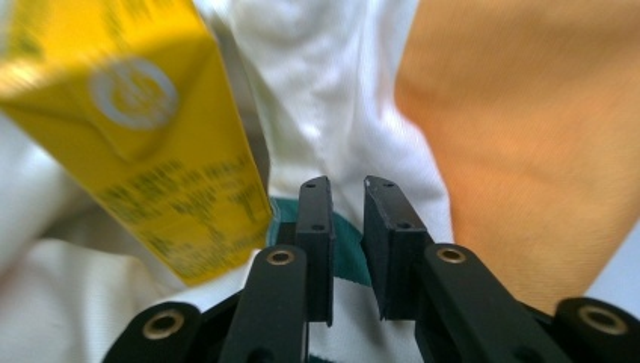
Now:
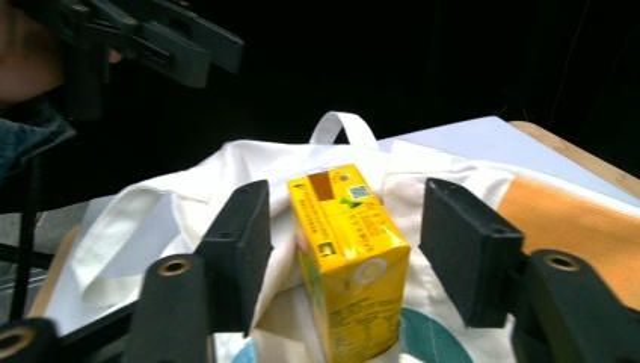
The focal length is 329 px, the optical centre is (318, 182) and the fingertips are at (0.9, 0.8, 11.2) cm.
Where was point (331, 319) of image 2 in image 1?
[112, 207]
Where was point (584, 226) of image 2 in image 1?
[553, 25]
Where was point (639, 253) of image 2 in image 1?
[639, 58]
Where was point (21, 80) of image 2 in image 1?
out of view
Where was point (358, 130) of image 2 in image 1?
out of view
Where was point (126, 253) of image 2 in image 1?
out of view
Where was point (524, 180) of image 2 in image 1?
out of view
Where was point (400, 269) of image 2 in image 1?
[213, 96]
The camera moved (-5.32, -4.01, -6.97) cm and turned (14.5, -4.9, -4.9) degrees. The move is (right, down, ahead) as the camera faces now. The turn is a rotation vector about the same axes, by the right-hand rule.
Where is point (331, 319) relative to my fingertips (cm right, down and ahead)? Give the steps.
Match in image 1: (112, 207)
Lens distortion: small
Corrected for the turn = (112, 207) rotated by (-14.5, 4.9, 4.9) degrees = (136, 274)
Parallax in x = 136 - 331 = -195 px
Pixels from centre = 136 - 318 = -182 px
Depth = (focal length · move right - pixels from centre · move ahead) / parallax = (329 · (-5.32) - (-182) · (-6.97)) / (-195) = (-1750.28 - 1268.54) / (-195) = -3018.82 / (-195) = 15.5 cm
Right of the camera = (x - centre x) · depth / focal length = (331 - 318) · 15.5 / 329 = 0.6 cm
Down from the camera = (y - centre y) · depth / focal length = (319 - 182) · 15.5 / 329 = 6.5 cm
Offset = (right, down, depth) - fingertips = (0.6, 6.5, 15.5) - (0.9, 0.8, 11.2) = (-0.3, 5.7, 4.3) cm
Would the fingertips close on that exact spot? no
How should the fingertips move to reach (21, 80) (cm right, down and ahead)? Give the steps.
Match in image 1: out of view, so can't triangulate
Depth ≈ 23.2 cm
Right of the camera ≈ -21.1 cm
Down from the camera ≈ -7.2 cm
Offset = (right, down, depth) - fingertips = (-21.1, -7.2, 23.2) - (0.9, 0.8, 11.2) = (-22.0, -8.0, 12.0) cm
Would the fingertips close on that exact spot? no
